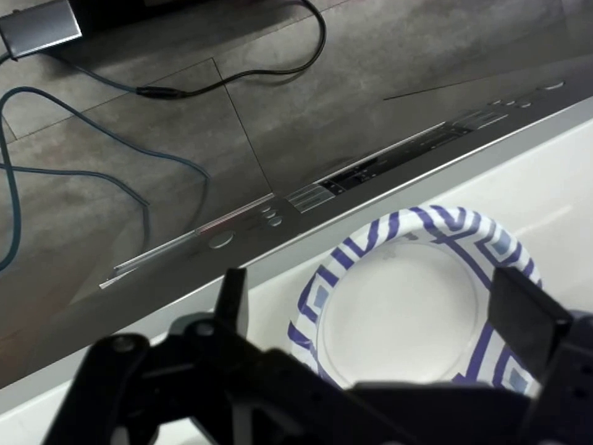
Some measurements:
Operator: Report the depth value at the point at <369, 67>. (Unit: centimeters)
Robot: Approximately 110.3cm.
Operator: depth of the point at <307, 400>
(Unit: centimeters)
Robot: Roughly 8.4cm.
Operator: From this vantage point, how far off is the point at <338, 337>? (Unit: centimeters)
Robot: I'd say 26.6cm.
